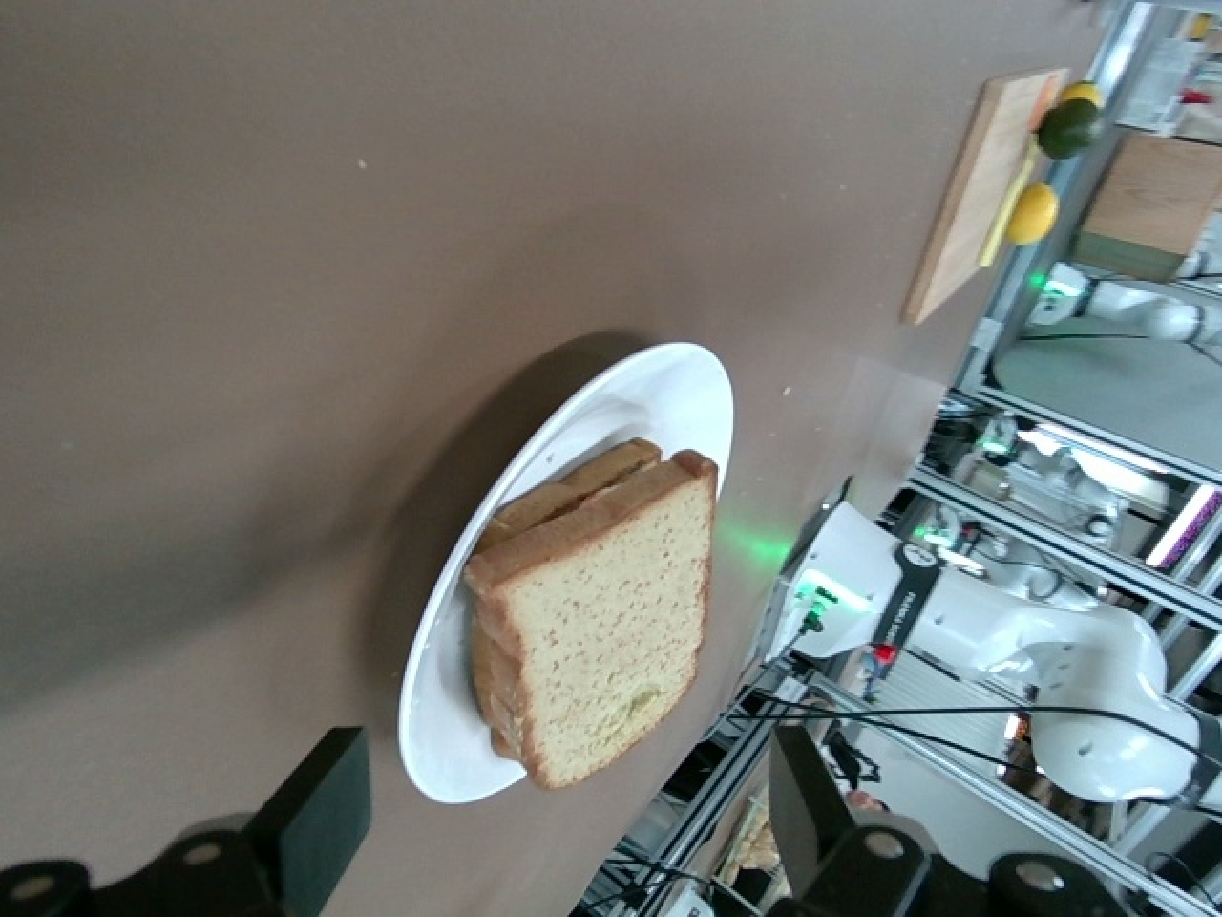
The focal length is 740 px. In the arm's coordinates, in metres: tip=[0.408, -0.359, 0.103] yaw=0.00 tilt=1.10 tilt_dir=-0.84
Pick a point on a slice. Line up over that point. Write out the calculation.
Slice: pixel (592, 600)
Going straight down, the gripper lands at: (279, 526)
Error right in the image ≈ 0.074 m
Error up in the image ≈ -0.083 m
Image right, in the arm's axes = (cos(yaw), sin(yaw)) = (cos(0.00), sin(0.00)) = (1.000, 0.000)
Image up, in the arm's axes = (-sin(yaw), cos(yaw)) = (0.000, 1.000)
Move = error right · image right + error up · image up = 0.074 · (1.000, 0.000) + (-0.083) · (0.000, 1.000) = (0.074, -0.083) m
Goal = tip + move = (0.408, -0.359) + (0.074, -0.083) = (0.482, -0.442) m
Length of the move = √(0.074² + (-0.083)²) = 0.111 m
Already lined up (within 0.02 m)? 0.111 ≥ 0.02, so no
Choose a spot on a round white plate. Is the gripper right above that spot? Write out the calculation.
Round white plate: pixel (669, 396)
Going straight down, the gripper lands at: (279, 526)
Error right in the image ≈ 0.172 m
Error up in the image ≈ -0.064 m, ignoring height (the point only appears above the landing spot because of the viewpoint)
Image right, in the arm's axes = (cos(yaw), sin(yaw)) = (cos(0.00), sin(0.00)) = (1.000, 0.000)
Image up, in the arm's axes = (-sin(yaw), cos(yaw)) = (0.000, 1.000)
Move = error right · image right + error up · image up = 0.172 · (1.000, 0.000) + (-0.064) · (0.000, 1.000) = (0.172, -0.064) m
Goal = tip + move = (0.408, -0.359) + (0.172, -0.064) = (0.580, -0.423) m
Length of the move = √(0.172² + (-0.064)²) = 0.184 m
Lined up (within 0.02 m)? 0.184 ≥ 0.02, so no
